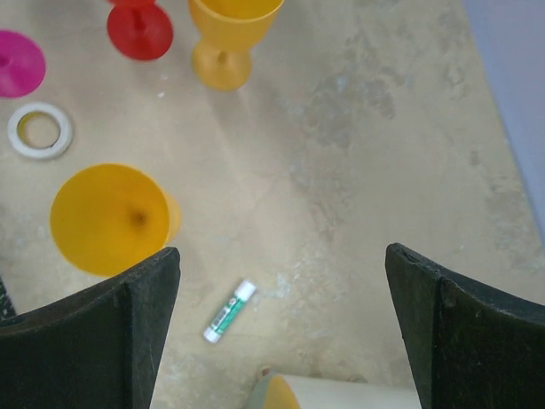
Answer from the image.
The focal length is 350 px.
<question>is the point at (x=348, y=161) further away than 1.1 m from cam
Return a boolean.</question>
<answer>False</answer>
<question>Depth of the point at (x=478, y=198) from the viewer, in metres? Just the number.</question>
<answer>0.519</answer>
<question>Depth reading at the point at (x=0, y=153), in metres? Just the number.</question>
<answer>0.388</answer>
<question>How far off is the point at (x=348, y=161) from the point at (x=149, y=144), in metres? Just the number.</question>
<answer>0.257</answer>
